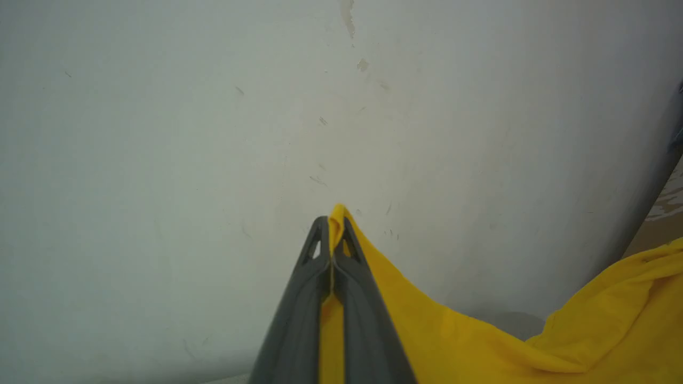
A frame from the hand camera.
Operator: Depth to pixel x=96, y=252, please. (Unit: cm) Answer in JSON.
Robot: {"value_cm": 37.6}
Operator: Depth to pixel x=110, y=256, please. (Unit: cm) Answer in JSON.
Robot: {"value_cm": 38.5}
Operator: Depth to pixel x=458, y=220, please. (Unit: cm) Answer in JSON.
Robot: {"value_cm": 54.3}
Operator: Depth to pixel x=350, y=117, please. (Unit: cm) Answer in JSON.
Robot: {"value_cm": 40.4}
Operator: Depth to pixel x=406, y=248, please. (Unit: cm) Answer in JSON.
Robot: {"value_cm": 53.4}
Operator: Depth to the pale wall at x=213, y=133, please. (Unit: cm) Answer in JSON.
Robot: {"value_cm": 36.1}
